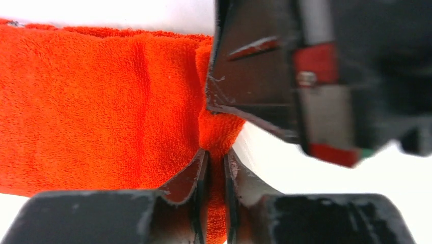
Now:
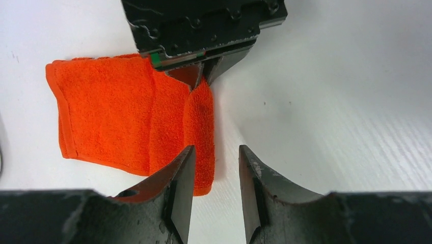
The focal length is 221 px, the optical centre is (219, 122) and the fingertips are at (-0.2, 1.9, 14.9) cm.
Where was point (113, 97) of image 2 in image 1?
[64, 96]
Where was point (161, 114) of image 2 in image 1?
[160, 134]
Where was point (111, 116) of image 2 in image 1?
[61, 127]
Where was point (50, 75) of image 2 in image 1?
out of view
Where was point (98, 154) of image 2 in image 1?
[33, 185]
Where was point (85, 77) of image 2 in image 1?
[2, 56]
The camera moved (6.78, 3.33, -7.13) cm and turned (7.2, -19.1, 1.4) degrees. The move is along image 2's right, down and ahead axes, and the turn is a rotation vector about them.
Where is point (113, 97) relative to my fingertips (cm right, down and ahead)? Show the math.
Same point in image 1: (64, 96)
Lens distortion: small
Corrected for the turn = (64, 96) rotated by (-7.2, 19.1, -1.4) degrees = (156, 128)
Disparity in x = 156 - 113 = 43 px
Pixels from centre = 156 - 219 = -63 px
Depth = (focal length × move right - pixels from centre × move ahead) / disparity = (221 × 6.78 - (-63) × (-7.13)) / 43 = (1498.38 - 449.19) / 43 = 1049.19 / 43 = 24.4 cm
Right of the camera = (x - centre x) × depth / focal length = (113 - 219) × 24.4 / 221 = -11.7 cm
Down from the camera = (y - centre y) × depth / focal length = (97 - 122) × 24.4 / 221 = -2.8 cm
Offset = (right, down, depth) - fingertips = (-11.7, -2.8, 24.4) - (-0.2, 1.9, 14.9) = (-11.5, -4.7, 9.5) cm
Would the fingertips close on that exact spot? no
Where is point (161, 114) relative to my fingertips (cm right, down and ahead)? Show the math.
Same point in image 1: (160, 134)
Lens distortion: small
Corrected for the turn = (160, 134) rotated by (-7.2, 19.1, -1.4) degrees = (235, 162)
Disparity in x = 235 - 161 = 74 px
Pixels from centre = 235 - 219 = 16 px
Depth = (focal length × move right - pixels from centre × move ahead) / disparity = (221 × 6.78 - 16 × (-7.13)) / 74 = (1498.38 - (-114.08)) / 74 = 1612.46 / 74 = 21.8 cm
Right of the camera = (x - centre x) × depth / focal length = (161 - 219) × 21.8 / 221 = -5.7 cm
Down from the camera = (y - centre y) × depth / focal length = (114 - 122) × 21.8 / 221 = -0.8 cm
Offset = (right, down, depth) - fingertips = (-5.7, -0.8, 21.8) - (-0.2, 1.9, 14.9) = (-5.5, -2.7, 6.9) cm
Would the fingertips close on that exact spot? no
